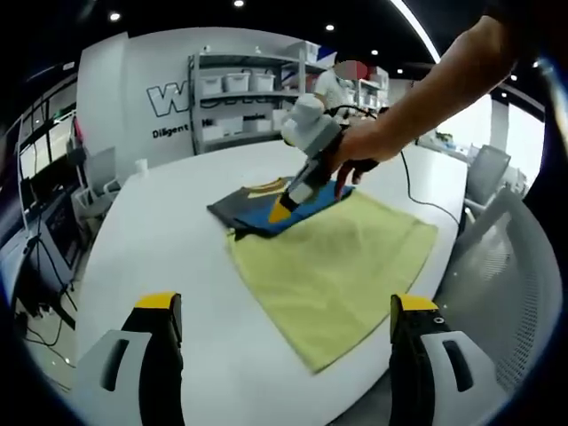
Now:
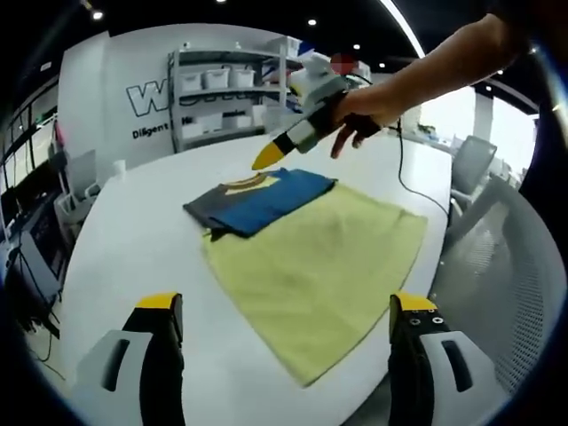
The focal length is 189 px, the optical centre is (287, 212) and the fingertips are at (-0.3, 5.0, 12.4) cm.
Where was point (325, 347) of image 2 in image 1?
[335, 338]
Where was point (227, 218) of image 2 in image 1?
[250, 220]
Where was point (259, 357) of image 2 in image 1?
[274, 346]
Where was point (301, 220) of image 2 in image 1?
[319, 224]
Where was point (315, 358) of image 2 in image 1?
[326, 348]
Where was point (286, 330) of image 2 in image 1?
[301, 322]
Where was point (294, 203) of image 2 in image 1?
[313, 208]
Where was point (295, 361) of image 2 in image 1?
[307, 350]
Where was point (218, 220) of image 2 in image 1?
[242, 221]
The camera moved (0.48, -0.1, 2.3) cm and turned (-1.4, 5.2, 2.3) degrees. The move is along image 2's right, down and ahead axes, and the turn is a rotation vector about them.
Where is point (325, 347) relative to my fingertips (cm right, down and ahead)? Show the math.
Same point in image 1: (335, 338)
Lens distortion: significant, but it mostly cancels in the depth
With the camera's turn undone = (335, 338) rotated by (1.4, -5.2, -2.3) degrees = (321, 327)
Shift in y = 327 - 347 = -20 px
Pixels from centre = 327 - 212 = 115 px
Depth = (focal length * move down - pixels from centre * move ahead) / shift = (189 * (-0.1) - 115 * 2.3) / (-20) = (-18.9 - 264.5) / (-20) = -283.4 / (-20) = 14.2 cm
Right of the camera ≈ 3.5 cm
Down from the camera ≈ 12.8 cm
Offset = (right, down, depth) - fingertips = (3.5, 12.8, 14.2) - (-0.3, 5.0, 12.4) = (3.8, 7.8, 1.8) cm
Between the fingers? no
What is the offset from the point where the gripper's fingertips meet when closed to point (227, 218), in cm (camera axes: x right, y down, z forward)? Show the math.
Same point in image 1: (250, 220)
Lens distortion: small
With the camera's turn undone = (250, 220) rotated by (1.4, -5.2, -2.3) degrees = (232, 217)
Shift in x = 232 - 227 = 5 px, too small to triangulate
Estimated depth ≈ 31.4 cm
Right of the camera ≈ -10.3 cm
Down from the camera ≈ 1.2 cm
Offset = (right, down, depth) - fingertips = (-10.3, 1.2, 31.4) - (-0.3, 5.0, 12.4) = (-10.0, -3.8, 19.0) cm
Between the fingers? no
